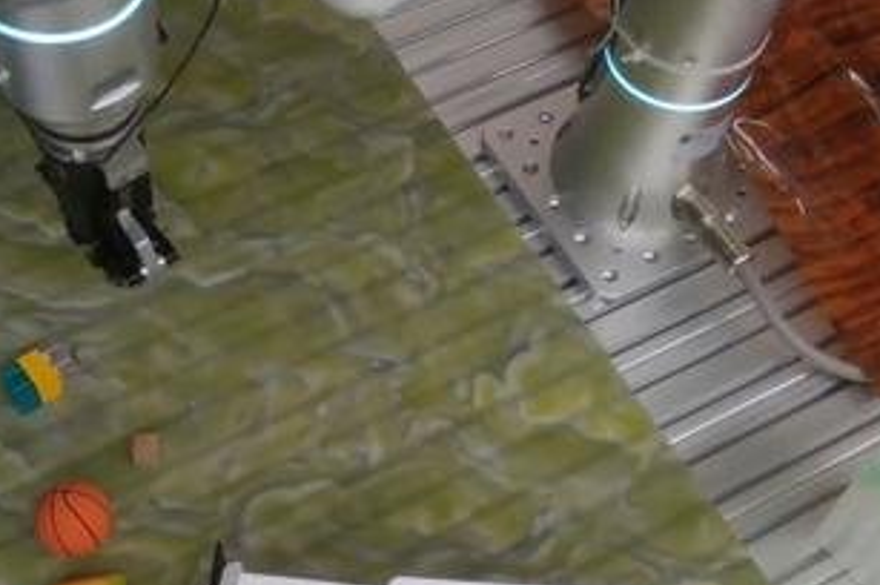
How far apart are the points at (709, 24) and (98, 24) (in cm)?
51.6
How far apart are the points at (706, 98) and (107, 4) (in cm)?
57.5
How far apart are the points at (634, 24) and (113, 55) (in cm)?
49.6
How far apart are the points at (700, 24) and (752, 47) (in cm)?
6.3
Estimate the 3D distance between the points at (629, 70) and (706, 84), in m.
0.063
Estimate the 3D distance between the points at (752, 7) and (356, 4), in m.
0.460
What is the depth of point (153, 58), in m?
0.752
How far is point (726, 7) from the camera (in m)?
0.980
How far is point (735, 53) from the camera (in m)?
1.029
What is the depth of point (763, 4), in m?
0.990
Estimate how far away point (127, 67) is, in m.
0.725
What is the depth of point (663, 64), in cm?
104.5
